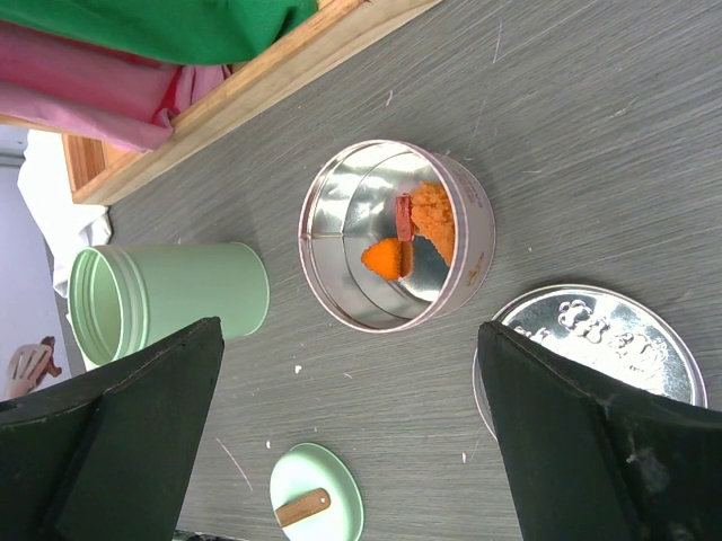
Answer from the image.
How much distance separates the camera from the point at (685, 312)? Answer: roughly 258 mm
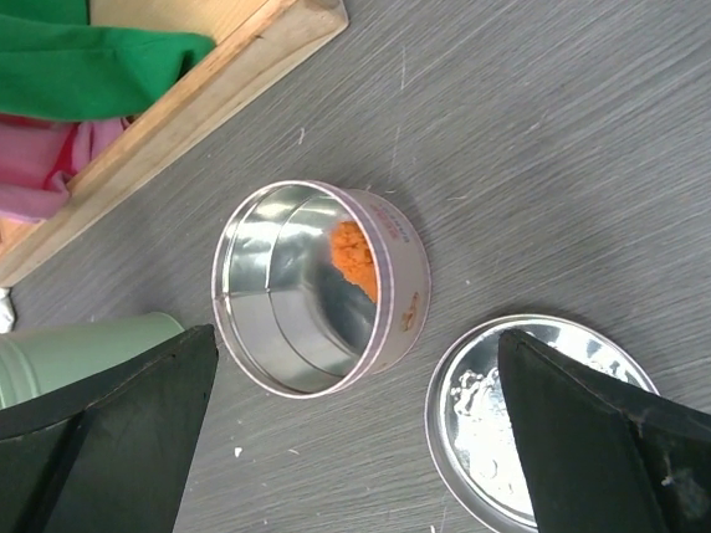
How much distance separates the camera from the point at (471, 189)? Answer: roughly 303 mm
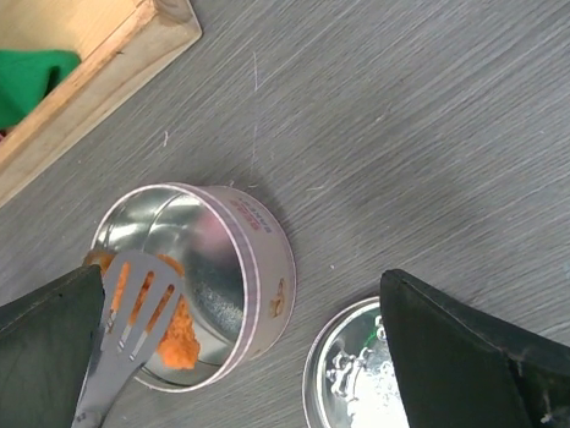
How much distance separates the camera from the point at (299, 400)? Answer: roughly 334 mm
